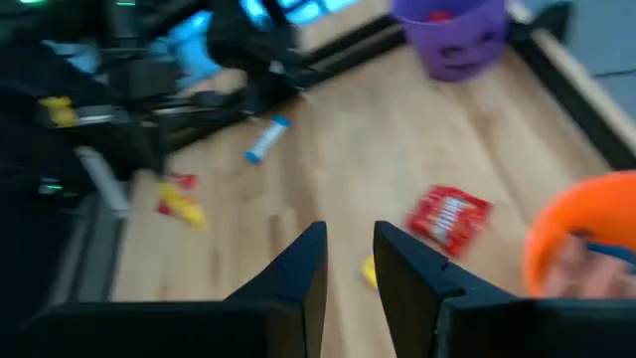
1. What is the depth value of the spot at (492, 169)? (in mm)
380 mm
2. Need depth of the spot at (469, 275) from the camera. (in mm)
69 mm
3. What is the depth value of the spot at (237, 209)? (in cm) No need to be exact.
52 cm
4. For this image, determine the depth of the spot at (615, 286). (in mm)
256 mm
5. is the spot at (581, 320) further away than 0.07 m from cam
no
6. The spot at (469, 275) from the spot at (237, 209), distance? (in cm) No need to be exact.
48 cm
